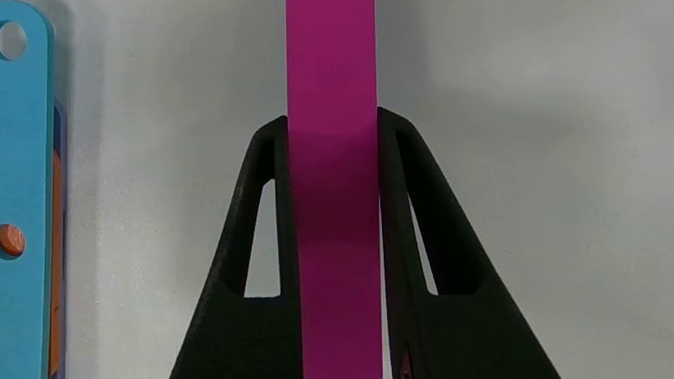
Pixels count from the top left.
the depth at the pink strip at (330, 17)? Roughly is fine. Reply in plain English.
5 inches from the camera.
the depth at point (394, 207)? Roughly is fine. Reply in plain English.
4 inches from the camera.
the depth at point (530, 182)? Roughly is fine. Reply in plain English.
5 inches from the camera.
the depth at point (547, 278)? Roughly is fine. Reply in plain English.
6 inches from the camera.
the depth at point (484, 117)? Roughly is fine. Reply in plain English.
5 inches from the camera.
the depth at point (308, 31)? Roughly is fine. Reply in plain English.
5 inches from the camera.
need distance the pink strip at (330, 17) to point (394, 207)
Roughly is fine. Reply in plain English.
About 2 inches.
